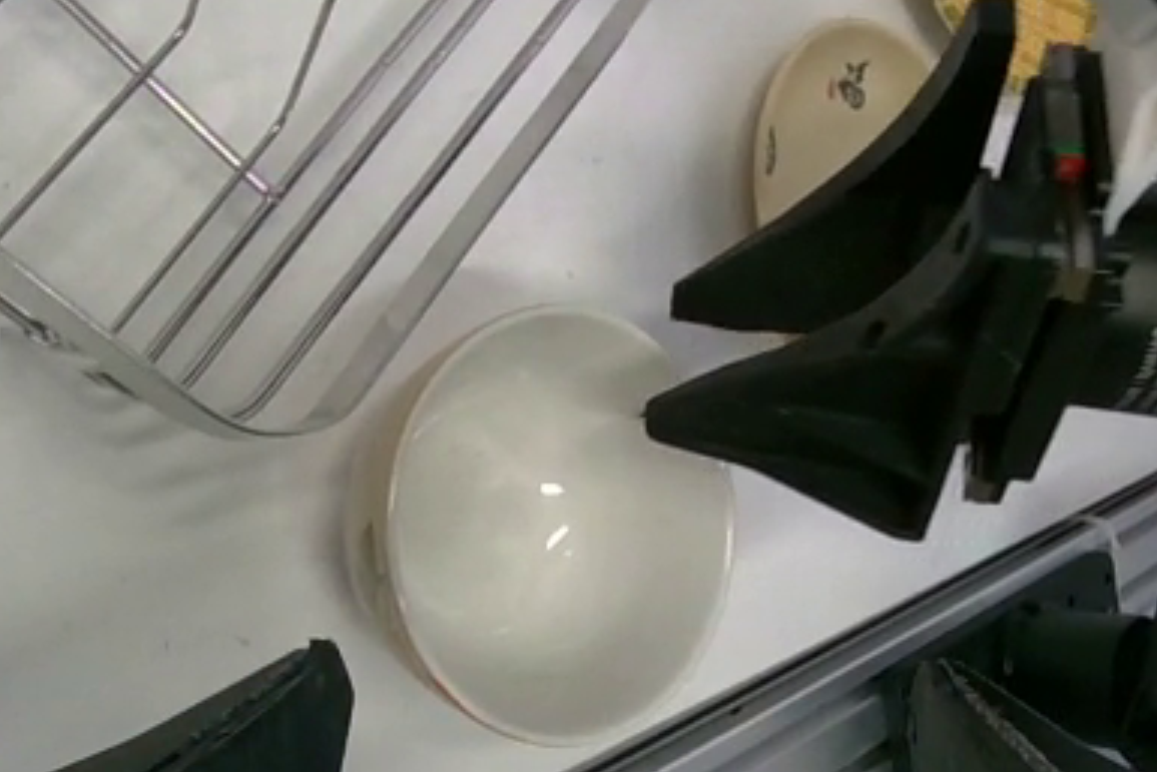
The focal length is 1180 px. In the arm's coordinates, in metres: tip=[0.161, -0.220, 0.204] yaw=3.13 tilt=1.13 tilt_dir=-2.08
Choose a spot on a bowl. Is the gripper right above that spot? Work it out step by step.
Bowl: pixel (539, 548)
Going straight down, the gripper lands at: (89, 625)
Gap right in the picture ≈ 0.137 m
Gap up in the picture ≈ 0.024 m
Picture right, in the arm's axes = (cos(yaw), sin(yaw)) = (cos(3.13), sin(3.13)) = (-1.000, 0.012)
Picture up, in the arm's axes = (-sin(yaw), cos(yaw)) = (-0.012, -1.000)
Move = gap right × picture right + gap up × picture up = 0.137 × (-1.000, 0.012) + 0.024 × (-0.012, -1.000) = (-0.137, -0.022) m
Target = tip + move = (0.161, -0.220) + (-0.137, -0.022) = (0.024, -0.242) m
Distance to move = √((-0.137)² + (-0.022)²) = 0.139 m
Lined up (within 0.02 m)? 0.139 ≥ 0.02, so no
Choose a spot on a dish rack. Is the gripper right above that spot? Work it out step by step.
Dish rack: pixel (172, 73)
Going straight down, the gripper lands at: (89, 625)
Gap right in the picture ≈ 0.013 m
Gap up in the picture ≈ 0.141 m
Picture right, in the arm's axes = (cos(yaw), sin(yaw)) = (cos(3.13), sin(3.13)) = (-1.000, 0.012)
Picture up, in the arm's axes = (-sin(yaw), cos(yaw)) = (-0.012, -1.000)
Move = gap right × picture right + gap up × picture up = 0.013 × (-1.000, 0.012) + 0.141 × (-0.012, -1.000) = (-0.015, -0.141) m
Target = tip + move = (0.161, -0.220) + (-0.015, -0.141) = (0.146, -0.361) m
Distance to move = √((-0.015)² + (-0.141)²) = 0.142 m
Lined up (within 0.02 m)? 0.142 ≥ 0.02, so no
